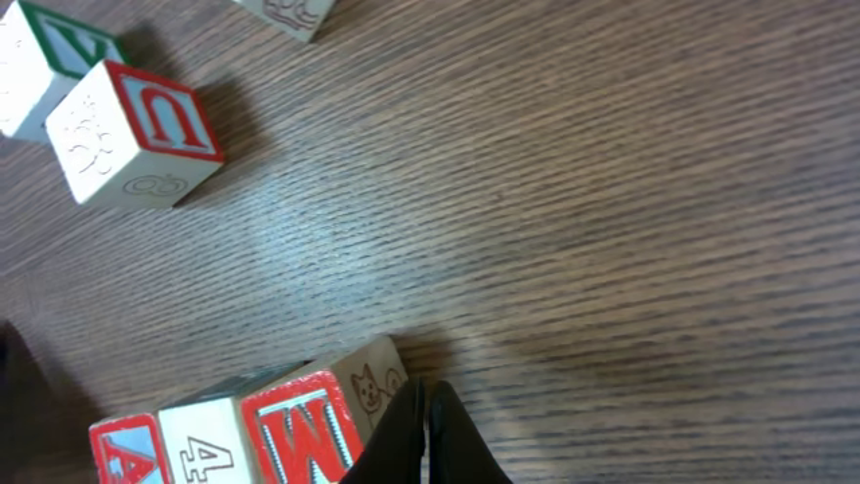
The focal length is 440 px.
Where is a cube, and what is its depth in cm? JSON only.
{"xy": [132, 139], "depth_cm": 11.4}
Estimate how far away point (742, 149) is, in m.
0.09
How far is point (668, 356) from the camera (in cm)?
9.9
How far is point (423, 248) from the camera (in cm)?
11.9
